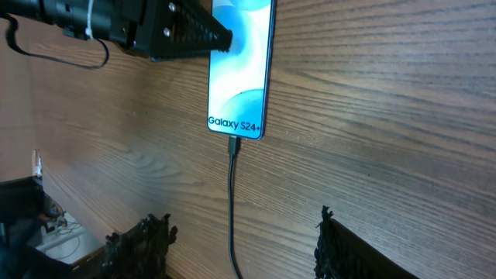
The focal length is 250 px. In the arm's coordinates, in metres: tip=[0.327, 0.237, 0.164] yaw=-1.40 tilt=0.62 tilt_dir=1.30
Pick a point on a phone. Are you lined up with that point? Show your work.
Phone: at (240, 66)
Spot straight below the gripper: (346, 148)
Offset right in the picture ≈ -0.117 m
Offset up in the picture ≈ 0.081 m
Picture right, in the arm's axes = (cos(yaw), sin(yaw)) = (cos(-1.40), sin(-1.40)) = (0.170, -0.985)
Picture up, in the arm's axes = (-sin(yaw), cos(yaw)) = (0.985, 0.170)
Move = offset right · picture right + offset up · picture up = -0.117 · (0.170, -0.985) + 0.081 · (0.985, 0.170) = (0.060, 0.129) m
New position = tip + move = (0.327, 0.237) + (0.060, 0.129) = (0.387, 0.366) m
Length of the move = √(0.060² + 0.129²) = 0.142 m
Lined up (within 0.02 m)? 0.142 ≥ 0.02, so no
